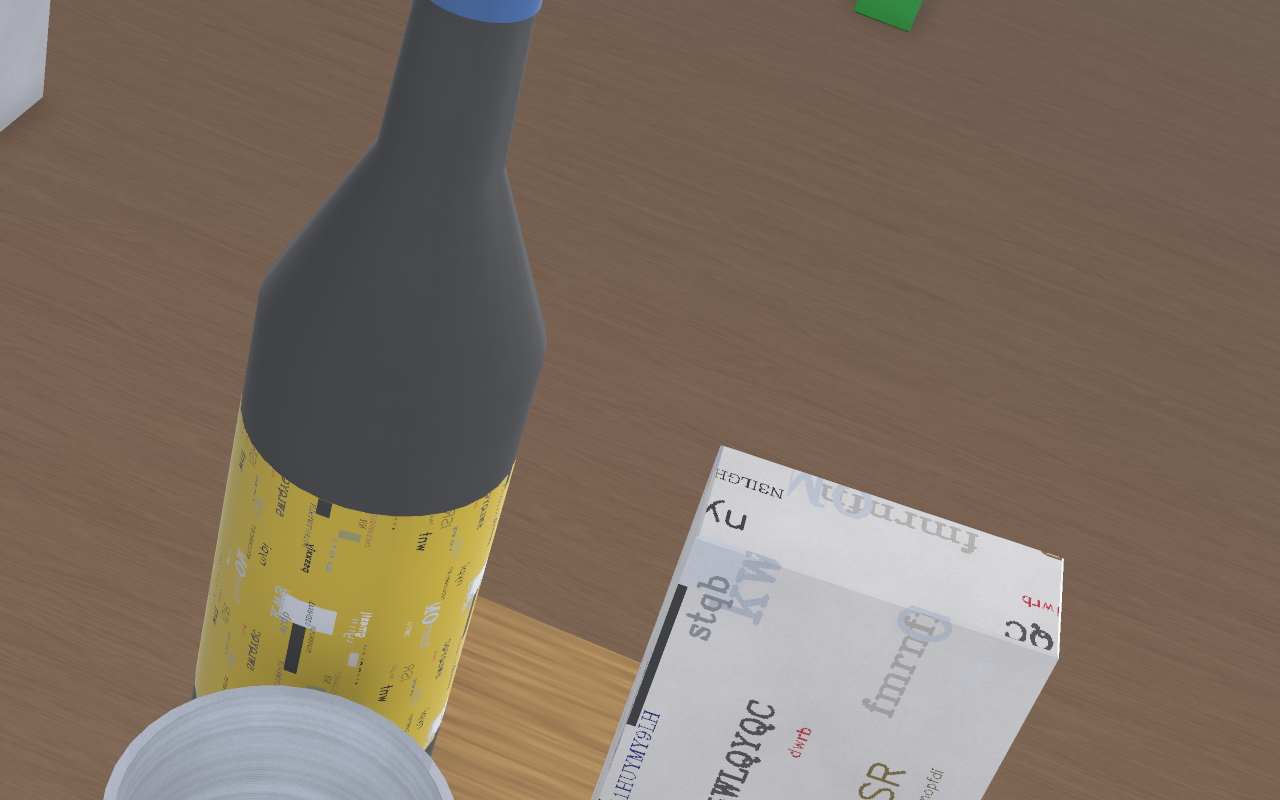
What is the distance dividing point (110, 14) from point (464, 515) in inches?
82.77

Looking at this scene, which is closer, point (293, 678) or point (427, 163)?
point (427, 163)

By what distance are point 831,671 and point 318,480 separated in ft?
0.458

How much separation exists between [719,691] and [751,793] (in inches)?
1.47

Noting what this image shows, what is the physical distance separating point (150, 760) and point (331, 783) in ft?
0.179

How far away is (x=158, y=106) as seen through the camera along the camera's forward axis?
2365 mm

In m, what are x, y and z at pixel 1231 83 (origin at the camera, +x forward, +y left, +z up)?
(3.131, -0.910, 0.487)

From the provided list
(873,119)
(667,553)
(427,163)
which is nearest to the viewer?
(427,163)

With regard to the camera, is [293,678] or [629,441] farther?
[629,441]

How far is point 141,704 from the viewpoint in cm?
169.6

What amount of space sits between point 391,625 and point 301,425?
0.070 metres

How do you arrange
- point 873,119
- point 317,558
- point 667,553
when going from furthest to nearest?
point 873,119 > point 667,553 > point 317,558

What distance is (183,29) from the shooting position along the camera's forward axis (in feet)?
8.218

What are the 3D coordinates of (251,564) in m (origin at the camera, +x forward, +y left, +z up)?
(0.552, 0.105, -0.045)

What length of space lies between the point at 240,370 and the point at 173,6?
2.290 ft

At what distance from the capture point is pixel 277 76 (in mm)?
2477

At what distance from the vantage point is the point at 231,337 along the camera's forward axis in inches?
82.01

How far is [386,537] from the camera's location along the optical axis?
53.1cm

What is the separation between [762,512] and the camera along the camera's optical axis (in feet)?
1.674

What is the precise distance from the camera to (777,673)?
0.519 metres

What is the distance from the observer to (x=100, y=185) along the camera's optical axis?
222.3 centimetres

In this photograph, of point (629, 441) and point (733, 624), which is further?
point (629, 441)

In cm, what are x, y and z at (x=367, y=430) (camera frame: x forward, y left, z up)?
(50.8, 6.8, -0.8)
